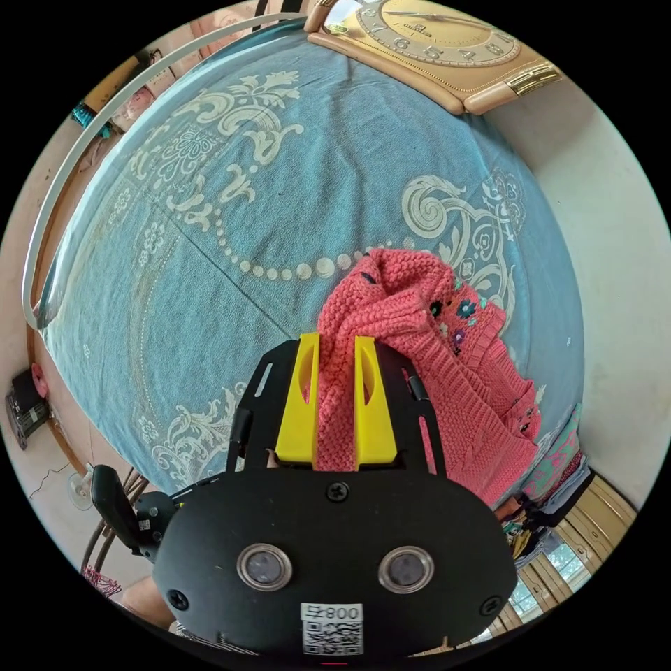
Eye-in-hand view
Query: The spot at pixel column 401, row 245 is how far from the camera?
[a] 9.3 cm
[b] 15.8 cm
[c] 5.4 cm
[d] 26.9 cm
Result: b
